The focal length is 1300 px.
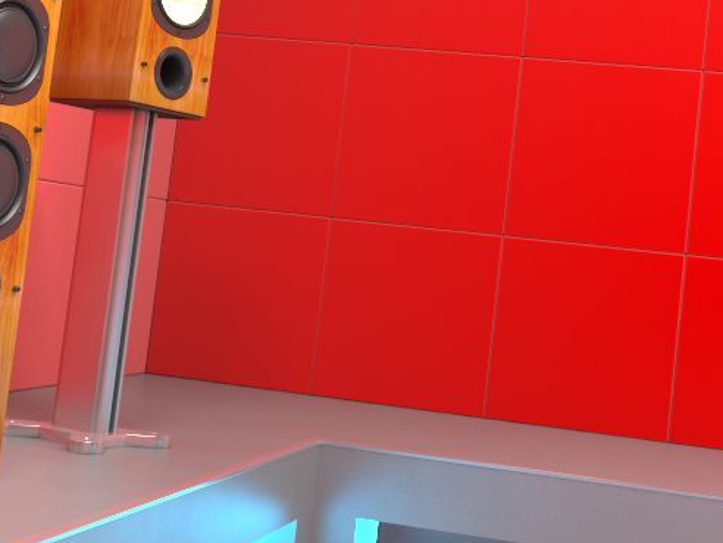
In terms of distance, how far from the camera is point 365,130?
369 cm

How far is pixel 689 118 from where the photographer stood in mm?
3442

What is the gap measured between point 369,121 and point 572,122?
58cm

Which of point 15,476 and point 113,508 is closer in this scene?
point 113,508

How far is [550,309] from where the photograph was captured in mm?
3539

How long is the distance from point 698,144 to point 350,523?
4.59 ft

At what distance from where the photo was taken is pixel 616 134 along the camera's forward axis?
350cm

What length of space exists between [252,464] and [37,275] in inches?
39.3

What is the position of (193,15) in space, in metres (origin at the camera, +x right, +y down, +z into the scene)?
(-0.33, -0.50, 2.54)

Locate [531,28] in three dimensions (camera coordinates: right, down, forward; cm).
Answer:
(47, -67, 357)

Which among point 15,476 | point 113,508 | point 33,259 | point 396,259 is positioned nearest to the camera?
point 113,508

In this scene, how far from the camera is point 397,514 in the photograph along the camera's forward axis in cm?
283

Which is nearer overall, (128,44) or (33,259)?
(128,44)

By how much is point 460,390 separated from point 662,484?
0.96m

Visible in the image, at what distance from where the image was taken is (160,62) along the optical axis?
248 centimetres

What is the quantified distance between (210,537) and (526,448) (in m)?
0.99

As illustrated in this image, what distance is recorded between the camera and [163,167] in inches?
150

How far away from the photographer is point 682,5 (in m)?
3.45

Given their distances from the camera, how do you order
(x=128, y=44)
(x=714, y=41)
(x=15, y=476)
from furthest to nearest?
(x=714, y=41), (x=128, y=44), (x=15, y=476)

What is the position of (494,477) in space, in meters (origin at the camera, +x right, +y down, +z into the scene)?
(0.28, 0.43, 2.77)

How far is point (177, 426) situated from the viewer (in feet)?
9.48

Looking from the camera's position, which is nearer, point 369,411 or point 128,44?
point 128,44

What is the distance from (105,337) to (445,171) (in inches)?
53.9
